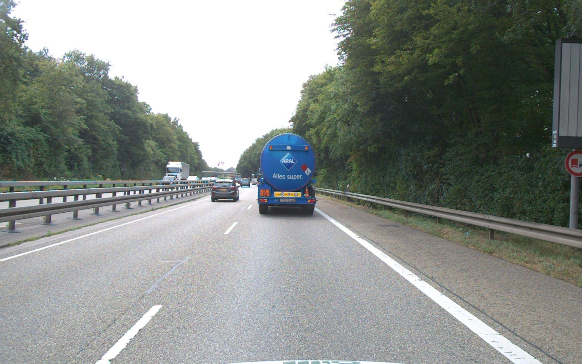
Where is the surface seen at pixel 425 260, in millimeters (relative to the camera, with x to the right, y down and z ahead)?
(2544, 1516, 9624)

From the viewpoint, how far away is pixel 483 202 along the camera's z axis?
19276 millimetres

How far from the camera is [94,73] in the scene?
7456cm

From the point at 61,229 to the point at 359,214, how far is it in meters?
13.2

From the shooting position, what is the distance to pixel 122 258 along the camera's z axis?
9529 mm

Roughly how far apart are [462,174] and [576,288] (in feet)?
42.6

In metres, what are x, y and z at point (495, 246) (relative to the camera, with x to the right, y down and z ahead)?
(4.55, 1.46, 11.16)

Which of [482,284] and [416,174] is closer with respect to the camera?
[482,284]

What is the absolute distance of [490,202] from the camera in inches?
679

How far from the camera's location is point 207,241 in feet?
39.5

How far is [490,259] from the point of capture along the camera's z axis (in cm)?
991

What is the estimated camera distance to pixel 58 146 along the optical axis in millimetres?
54652

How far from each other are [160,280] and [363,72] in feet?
47.4

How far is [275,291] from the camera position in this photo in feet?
22.4

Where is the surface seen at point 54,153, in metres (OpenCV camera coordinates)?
(-26.54, -2.66, 53.76)

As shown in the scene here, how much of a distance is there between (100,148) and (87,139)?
82.6 inches

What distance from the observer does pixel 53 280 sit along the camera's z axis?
7408 millimetres

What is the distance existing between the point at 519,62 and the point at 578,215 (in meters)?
5.98

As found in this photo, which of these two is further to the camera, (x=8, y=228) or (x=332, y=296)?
(x=8, y=228)

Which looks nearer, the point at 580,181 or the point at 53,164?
the point at 580,181

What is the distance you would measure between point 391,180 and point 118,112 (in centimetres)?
5952

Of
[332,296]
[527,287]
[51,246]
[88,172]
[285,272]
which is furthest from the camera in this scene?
[88,172]

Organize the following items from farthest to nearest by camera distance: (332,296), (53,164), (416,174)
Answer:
(53,164) → (416,174) → (332,296)
